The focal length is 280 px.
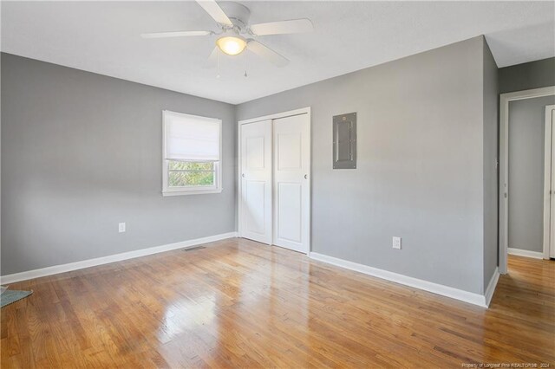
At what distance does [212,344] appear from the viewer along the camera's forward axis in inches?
75.7

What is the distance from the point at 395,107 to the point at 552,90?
5.31 ft

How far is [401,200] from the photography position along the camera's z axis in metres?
3.01

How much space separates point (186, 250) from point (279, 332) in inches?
100

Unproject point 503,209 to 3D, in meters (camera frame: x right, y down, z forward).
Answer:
(2.64, 0.29, 3.23)

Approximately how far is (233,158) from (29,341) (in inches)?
144

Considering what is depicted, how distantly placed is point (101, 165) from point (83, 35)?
1.62 m

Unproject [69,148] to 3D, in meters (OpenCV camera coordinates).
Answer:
(-2.49, -0.43, 3.31)

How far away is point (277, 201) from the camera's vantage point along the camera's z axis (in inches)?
175

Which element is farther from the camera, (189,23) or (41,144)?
(41,144)

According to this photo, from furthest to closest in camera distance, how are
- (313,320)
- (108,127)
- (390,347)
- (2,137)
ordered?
1. (108,127)
2. (2,137)
3. (313,320)
4. (390,347)

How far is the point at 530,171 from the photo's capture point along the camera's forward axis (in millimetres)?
3900

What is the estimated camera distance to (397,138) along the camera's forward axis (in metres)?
3.04

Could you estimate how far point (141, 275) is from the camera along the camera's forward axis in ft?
10.5

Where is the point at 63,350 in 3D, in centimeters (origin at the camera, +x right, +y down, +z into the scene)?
(-144, 112, 186)

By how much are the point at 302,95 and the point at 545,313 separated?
348cm

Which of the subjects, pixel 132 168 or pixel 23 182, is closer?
pixel 23 182

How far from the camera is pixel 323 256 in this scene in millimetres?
3758

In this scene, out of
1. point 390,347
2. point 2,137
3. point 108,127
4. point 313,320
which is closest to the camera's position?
point 390,347

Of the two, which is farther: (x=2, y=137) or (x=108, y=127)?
(x=108, y=127)

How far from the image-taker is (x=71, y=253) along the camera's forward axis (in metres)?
3.35

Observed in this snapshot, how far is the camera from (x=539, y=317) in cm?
227

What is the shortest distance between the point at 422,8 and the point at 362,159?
1.62 metres
